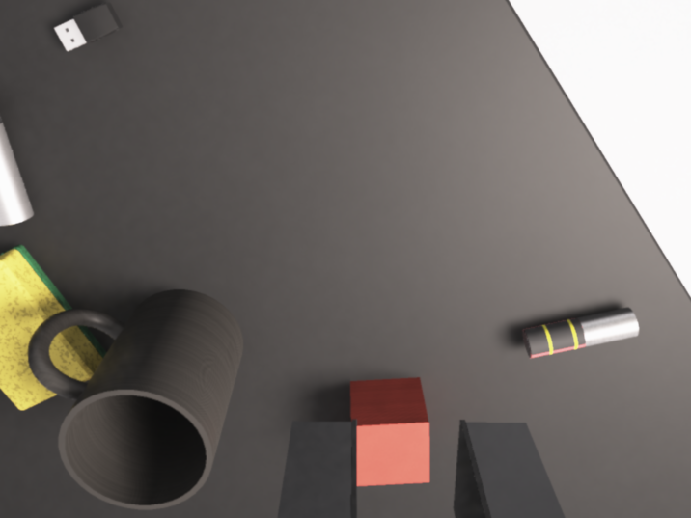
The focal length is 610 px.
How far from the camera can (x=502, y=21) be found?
0.315 metres

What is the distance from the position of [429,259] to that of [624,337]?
127 mm

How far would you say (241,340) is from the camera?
0.386 m

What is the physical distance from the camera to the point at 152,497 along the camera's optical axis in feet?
1.036

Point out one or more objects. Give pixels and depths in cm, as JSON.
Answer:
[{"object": "sponge", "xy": [19, 320], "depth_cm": 35.4}, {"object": "block", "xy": [391, 431], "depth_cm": 36.4}, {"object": "battery", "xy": [580, 332], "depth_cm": 37.1}, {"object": "plug", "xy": [89, 26], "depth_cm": 30.7}, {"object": "mug", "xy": [143, 433], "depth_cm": 35.5}]

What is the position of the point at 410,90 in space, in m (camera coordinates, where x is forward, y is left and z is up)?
(0.329, -0.035, 0.090)

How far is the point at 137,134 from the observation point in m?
0.337

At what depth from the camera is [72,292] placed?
0.376 metres

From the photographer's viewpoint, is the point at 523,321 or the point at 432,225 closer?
the point at 432,225

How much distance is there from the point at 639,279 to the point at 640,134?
2.250 feet

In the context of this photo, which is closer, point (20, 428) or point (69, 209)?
point (69, 209)

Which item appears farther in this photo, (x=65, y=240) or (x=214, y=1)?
(x=65, y=240)

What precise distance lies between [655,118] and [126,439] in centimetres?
91.6

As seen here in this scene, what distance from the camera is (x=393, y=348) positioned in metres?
0.394

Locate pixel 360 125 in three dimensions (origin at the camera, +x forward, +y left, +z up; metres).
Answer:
(0.336, -0.008, 0.073)

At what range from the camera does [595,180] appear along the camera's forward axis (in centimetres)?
35.0

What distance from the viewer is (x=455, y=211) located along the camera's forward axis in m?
0.357

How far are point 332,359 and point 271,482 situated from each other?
11.3cm
